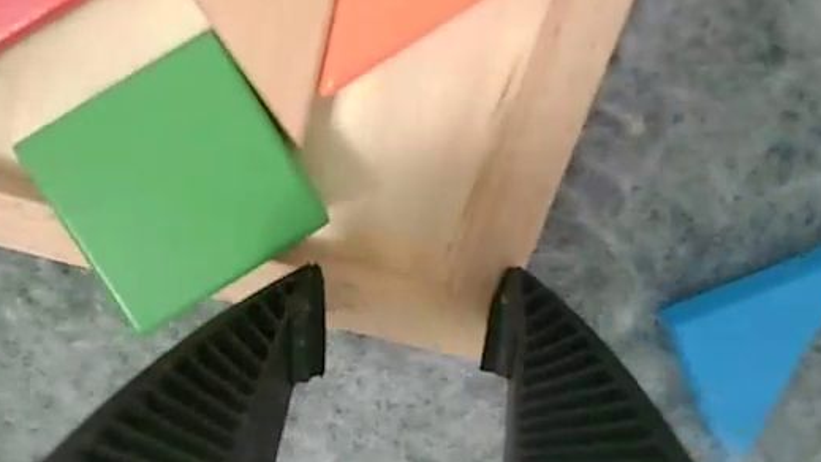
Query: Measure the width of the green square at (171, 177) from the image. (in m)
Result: 0.037 m.
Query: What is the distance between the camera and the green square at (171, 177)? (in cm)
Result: 11.4 cm.
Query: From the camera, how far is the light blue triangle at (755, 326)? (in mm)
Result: 131 mm.
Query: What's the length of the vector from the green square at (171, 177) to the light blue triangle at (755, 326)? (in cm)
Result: 10.6 cm.
